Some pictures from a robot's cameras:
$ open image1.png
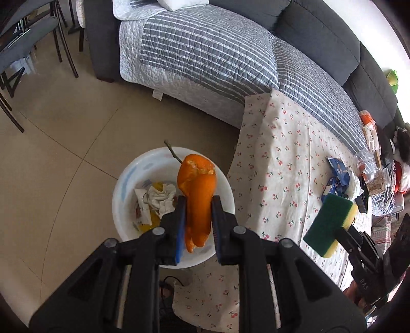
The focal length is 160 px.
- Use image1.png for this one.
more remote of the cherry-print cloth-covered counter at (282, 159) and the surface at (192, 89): The surface at (192, 89)
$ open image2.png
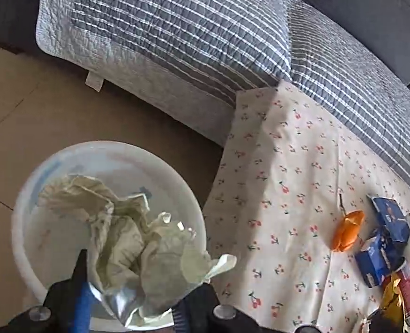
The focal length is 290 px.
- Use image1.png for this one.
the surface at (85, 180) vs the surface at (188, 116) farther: The surface at (188, 116)
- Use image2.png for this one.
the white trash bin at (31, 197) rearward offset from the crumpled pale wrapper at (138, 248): 4.9 inches
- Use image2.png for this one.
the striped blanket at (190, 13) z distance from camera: 18.6 inches
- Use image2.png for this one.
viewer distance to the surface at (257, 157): 15.4 inches
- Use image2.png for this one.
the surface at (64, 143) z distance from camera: 23.4 inches
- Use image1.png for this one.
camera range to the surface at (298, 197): 10.4 inches
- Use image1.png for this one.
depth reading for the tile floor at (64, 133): 19.3 inches
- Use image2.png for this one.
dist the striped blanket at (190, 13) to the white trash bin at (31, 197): 16.4 inches
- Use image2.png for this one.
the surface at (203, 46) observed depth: 19.9 inches
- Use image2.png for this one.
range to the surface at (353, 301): 12.5 inches
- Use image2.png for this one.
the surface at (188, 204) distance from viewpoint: 11.7 inches
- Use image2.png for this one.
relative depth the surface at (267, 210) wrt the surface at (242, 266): 1.9 inches
